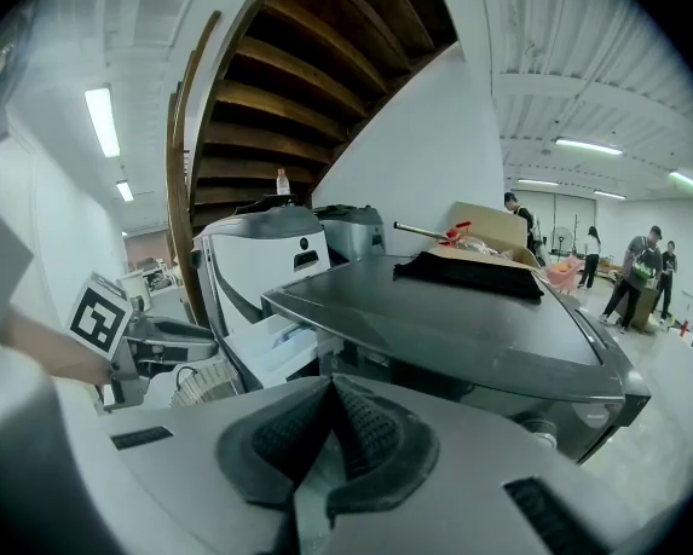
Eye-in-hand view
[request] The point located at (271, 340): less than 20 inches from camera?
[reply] Yes
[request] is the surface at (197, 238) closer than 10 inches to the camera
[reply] No
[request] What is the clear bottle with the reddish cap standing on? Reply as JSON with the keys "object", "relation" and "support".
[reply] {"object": "bottle", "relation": "on", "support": "grey and black machine or case"}
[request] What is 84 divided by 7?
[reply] 84 divided by 7 is 12.
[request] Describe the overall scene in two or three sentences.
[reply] A wide-angle view shows a bright white indoor space with a wooden staircase overhead and several grey and black machines or cases in the middle. A dark flat surface holds some items near an open cardboard box, and a few people stand in the background on the right. A grey gripper with two black-padded fingers is in the foreground.
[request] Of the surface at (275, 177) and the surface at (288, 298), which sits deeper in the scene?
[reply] surface at (275, 177)
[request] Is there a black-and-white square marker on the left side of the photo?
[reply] Yes, there is.
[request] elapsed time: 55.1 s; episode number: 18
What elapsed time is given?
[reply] 55.1 s
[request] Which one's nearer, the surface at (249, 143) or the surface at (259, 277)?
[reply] surface at (259, 277)
